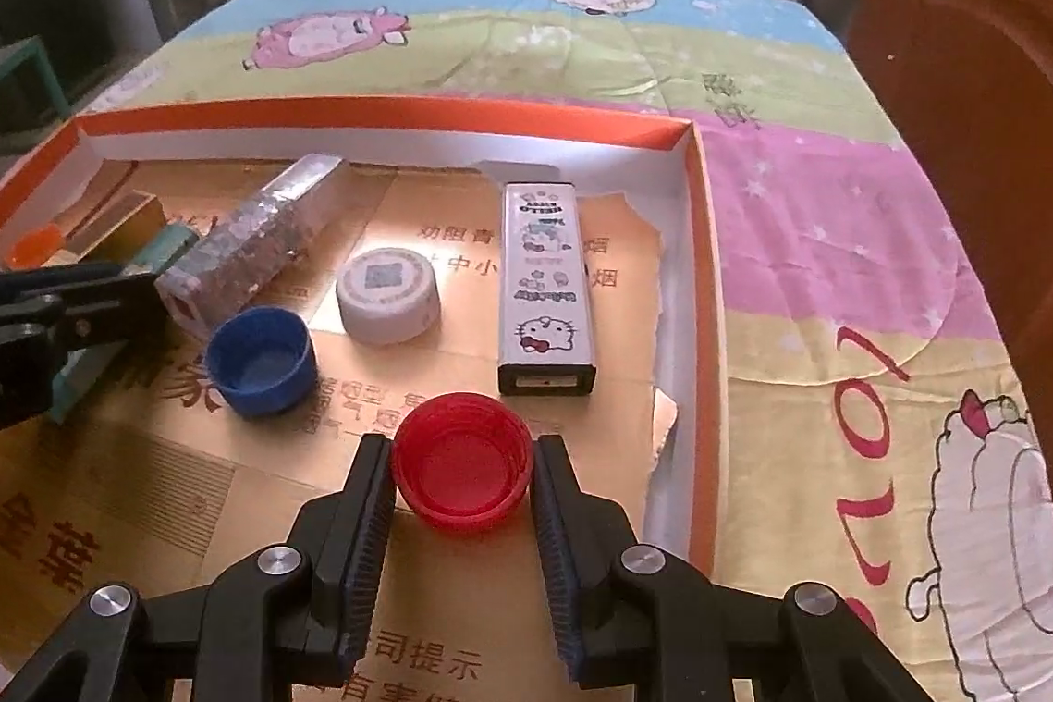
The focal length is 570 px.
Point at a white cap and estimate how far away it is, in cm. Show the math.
Position in the image: (386, 289)
Endpoints: (338, 305), (435, 286)
Apparent span = √((435 − 338)² + (305 − 286)²) = 99 px
True span ≈ 2.8 cm
Distance = focal length × true span ÷ apparent span = 570 × 2.8 ÷ 99 = 16.1 cm
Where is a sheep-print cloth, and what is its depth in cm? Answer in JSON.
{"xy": [885, 461], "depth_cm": 12.6}
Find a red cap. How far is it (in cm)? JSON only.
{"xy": [464, 452], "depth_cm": 12.1}
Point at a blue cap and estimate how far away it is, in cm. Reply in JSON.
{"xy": [258, 356], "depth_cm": 15.4}
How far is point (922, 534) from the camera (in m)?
0.109
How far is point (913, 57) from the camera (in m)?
0.515
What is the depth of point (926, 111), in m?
0.500
